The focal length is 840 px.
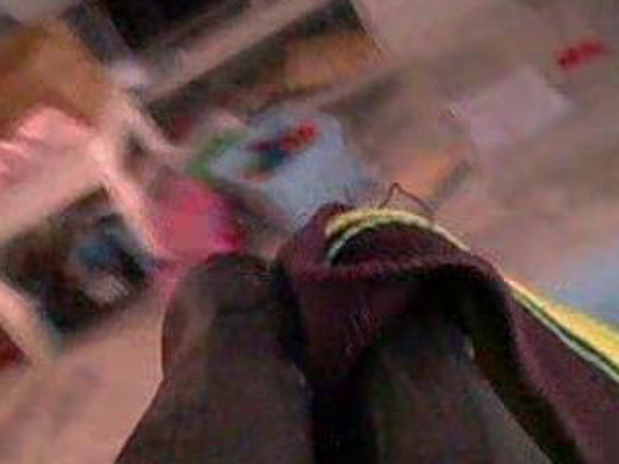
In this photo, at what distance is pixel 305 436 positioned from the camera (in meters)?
0.063

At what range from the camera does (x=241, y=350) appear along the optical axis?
0.070 m

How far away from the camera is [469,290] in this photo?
0.253ft

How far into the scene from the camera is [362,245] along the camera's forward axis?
0.083m

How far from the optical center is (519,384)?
8.1 cm

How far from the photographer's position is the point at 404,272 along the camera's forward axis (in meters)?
0.074

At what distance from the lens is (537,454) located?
65 millimetres

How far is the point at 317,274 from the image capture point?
0.248ft

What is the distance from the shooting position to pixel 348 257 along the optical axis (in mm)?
81

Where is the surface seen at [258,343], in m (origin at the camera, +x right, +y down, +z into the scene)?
(-0.004, 0.010, 0.071)
